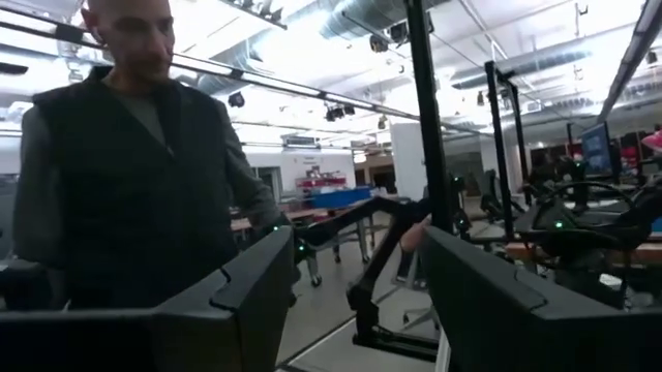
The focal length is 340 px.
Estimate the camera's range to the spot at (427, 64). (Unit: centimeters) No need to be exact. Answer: ~75 cm.
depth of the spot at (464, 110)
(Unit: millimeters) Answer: ~5170 mm.
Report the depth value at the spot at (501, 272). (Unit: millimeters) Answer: ~72 mm.
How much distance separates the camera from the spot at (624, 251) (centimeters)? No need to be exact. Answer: ~50 cm.
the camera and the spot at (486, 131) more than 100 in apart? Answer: Yes.
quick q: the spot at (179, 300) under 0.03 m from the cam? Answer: No.
